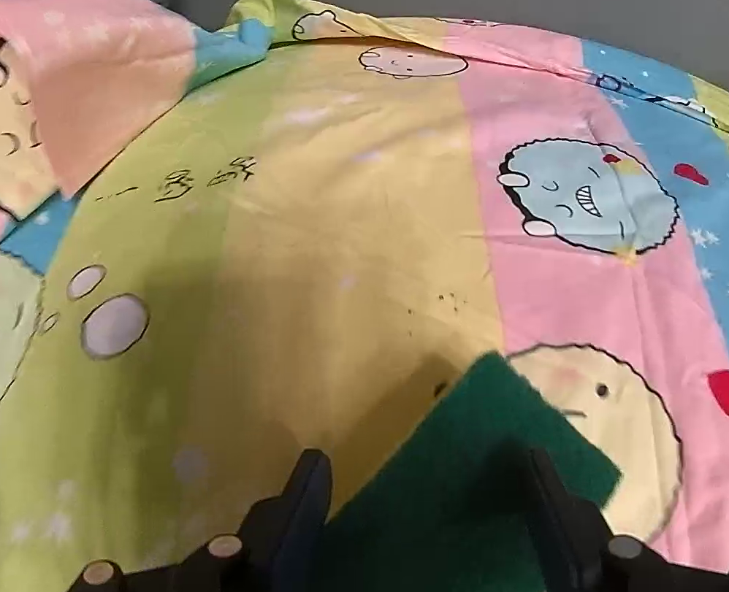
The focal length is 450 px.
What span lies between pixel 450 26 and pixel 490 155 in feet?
0.567

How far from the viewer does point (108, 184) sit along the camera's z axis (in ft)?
0.757

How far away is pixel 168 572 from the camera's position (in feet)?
0.235

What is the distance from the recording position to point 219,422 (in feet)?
0.477

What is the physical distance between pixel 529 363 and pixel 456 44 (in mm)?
263

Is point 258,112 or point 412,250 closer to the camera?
point 412,250

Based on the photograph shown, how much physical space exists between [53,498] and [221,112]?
232 millimetres

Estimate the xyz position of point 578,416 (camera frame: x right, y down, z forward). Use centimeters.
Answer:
(7.6, 4.2, 14.3)

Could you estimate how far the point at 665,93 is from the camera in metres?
0.285

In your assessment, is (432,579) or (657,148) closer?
(432,579)

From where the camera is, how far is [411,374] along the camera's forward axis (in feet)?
0.506

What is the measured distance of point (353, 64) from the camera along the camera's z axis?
29.3cm

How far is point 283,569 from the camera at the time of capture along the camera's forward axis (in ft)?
0.236

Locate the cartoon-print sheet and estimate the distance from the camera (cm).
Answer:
[352,237], 19.0 cm

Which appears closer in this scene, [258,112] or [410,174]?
[410,174]

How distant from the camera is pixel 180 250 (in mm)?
189

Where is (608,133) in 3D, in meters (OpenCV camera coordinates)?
(0.153, -0.111, 0.246)

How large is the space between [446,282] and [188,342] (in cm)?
10.4
